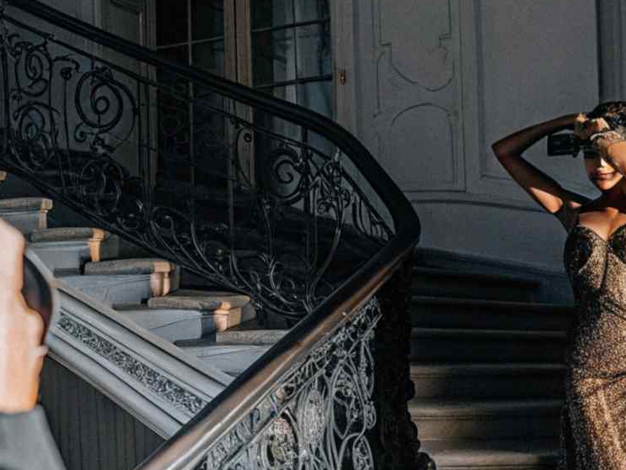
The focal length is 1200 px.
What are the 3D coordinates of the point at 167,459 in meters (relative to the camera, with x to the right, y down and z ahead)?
(-0.20, 0.30, 1.61)

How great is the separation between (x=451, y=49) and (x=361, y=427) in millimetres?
3120

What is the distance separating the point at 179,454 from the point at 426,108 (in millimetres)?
4098

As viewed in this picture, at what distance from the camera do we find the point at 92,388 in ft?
9.90

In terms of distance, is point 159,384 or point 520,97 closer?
point 159,384

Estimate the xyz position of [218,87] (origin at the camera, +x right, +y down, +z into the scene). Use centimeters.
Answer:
(-29, -45, 365)

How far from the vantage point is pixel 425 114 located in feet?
18.3

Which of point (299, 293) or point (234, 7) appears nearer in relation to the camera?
point (299, 293)

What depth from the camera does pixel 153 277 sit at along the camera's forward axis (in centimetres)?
352

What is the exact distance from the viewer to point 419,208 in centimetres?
556

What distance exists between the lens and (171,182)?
18.2 ft

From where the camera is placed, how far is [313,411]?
2.43 m

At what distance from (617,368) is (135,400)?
4.19ft

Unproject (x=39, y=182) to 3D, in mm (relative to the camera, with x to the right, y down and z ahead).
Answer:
(-130, -25, 565)

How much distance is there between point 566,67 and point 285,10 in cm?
163

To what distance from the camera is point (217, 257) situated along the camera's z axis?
149 inches

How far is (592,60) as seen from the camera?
517 centimetres

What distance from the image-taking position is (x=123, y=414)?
336 cm

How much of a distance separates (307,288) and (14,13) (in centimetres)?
295

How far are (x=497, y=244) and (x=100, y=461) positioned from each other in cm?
266

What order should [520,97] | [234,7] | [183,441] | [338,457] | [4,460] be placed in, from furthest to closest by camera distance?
[234,7], [520,97], [338,457], [183,441], [4,460]

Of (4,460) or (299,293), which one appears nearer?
(4,460)

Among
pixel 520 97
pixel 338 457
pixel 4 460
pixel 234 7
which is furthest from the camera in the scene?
pixel 234 7
